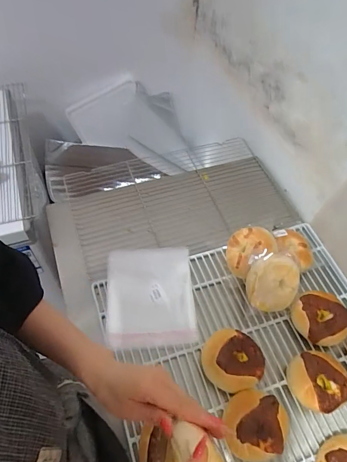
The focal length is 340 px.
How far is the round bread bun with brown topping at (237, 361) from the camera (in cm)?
64.0
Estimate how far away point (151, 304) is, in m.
0.71
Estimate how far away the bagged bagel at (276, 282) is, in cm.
69.6
